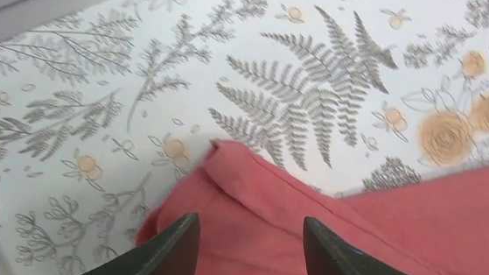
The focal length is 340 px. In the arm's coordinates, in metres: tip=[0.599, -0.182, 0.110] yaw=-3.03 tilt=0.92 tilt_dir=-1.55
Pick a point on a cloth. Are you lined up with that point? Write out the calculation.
Cloth: at (463, 231)
Spot straight below the gripper: (239, 214)
Error right in the image ≈ 0.161 m
Error up in the image ≈ -0.014 m
Image right, in the arm's axes = (cos(yaw), sin(yaw)) = (cos(-3.03), sin(-3.03)) = (-0.994, -0.111)
Image up, in the arm's axes = (-sin(yaw), cos(yaw)) = (0.111, -0.994)
Move = error right · image right + error up · image up = 0.161 · (-0.994, -0.111) + (-0.014) · (0.111, -0.994) = (-0.162, -0.004) m
Target = tip + move = (0.599, -0.182) + (-0.162, -0.004) = (0.437, -0.186) m
Length of the move = √((-0.162)² + (-0.004)²) = 0.162 m
Lined up (within 0.02 m)? 0.162 ≥ 0.02, so no
